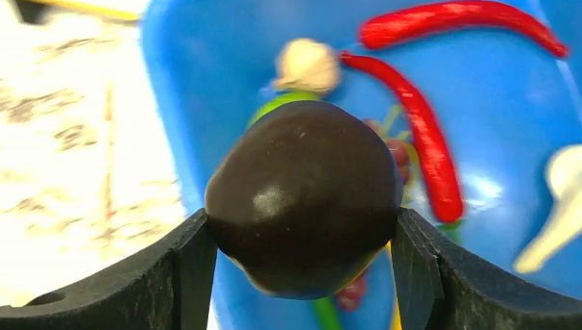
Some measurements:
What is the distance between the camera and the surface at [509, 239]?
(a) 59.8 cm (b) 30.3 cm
b
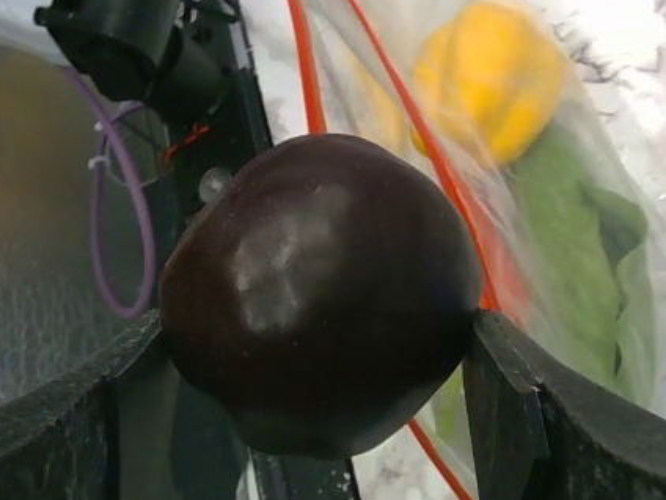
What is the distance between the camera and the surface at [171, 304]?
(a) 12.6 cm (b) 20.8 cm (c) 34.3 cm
a
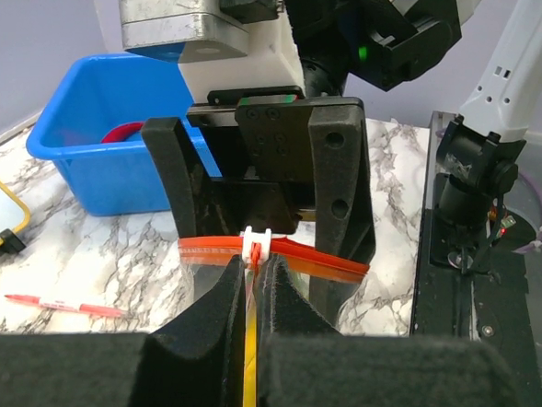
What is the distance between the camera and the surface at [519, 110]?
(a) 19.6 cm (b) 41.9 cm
b
